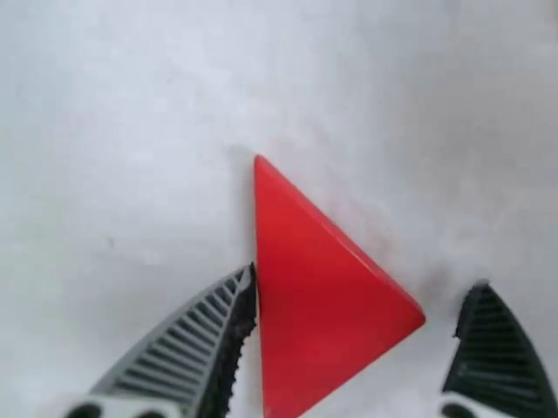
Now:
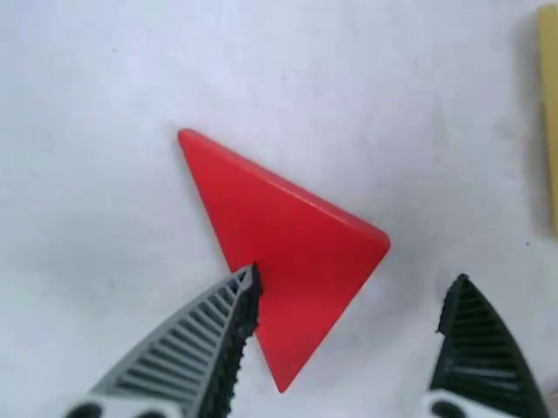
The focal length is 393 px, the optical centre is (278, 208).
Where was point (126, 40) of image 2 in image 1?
out of view
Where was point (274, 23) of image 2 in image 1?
out of view
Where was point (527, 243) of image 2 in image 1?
out of view
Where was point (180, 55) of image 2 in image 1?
out of view
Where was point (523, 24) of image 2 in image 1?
out of view
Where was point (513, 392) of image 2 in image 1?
on the gripper
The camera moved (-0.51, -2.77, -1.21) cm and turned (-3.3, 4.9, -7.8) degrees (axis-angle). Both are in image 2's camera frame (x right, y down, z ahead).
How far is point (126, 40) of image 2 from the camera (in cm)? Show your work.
In image 1: out of view, so can't triangulate
Estimated depth ≈ 10.2 cm
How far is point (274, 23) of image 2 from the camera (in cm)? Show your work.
In image 1: out of view, so can't triangulate
Estimated depth ≈ 10.0 cm
